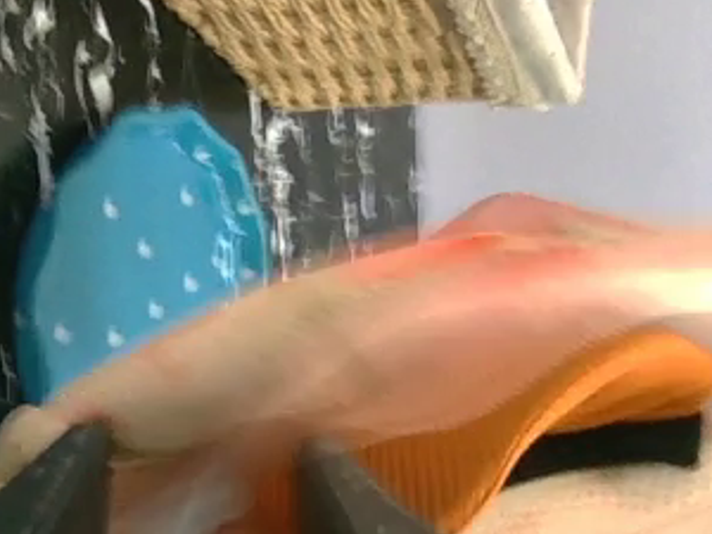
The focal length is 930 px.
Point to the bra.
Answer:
[563,423]

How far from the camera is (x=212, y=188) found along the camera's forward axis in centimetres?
48.9

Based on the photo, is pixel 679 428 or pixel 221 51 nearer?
pixel 679 428

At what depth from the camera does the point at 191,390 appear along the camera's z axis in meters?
0.14

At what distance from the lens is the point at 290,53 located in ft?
1.64

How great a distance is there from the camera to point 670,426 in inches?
8.07

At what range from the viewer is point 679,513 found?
194 millimetres

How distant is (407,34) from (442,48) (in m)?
0.02

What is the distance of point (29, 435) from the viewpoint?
0.14 m

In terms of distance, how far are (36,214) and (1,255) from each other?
2.7 cm

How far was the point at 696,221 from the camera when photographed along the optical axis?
2.666 ft

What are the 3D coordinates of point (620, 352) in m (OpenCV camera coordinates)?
(0.043, 0.014, 0.161)

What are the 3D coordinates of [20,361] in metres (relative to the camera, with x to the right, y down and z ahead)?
(-0.142, 0.040, 0.374)

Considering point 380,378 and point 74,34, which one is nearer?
point 380,378

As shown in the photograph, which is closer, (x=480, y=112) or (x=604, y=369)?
(x=604, y=369)

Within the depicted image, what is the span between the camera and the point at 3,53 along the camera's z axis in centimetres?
36.4

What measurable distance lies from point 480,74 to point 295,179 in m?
0.16

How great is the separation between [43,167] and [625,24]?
1.781 feet
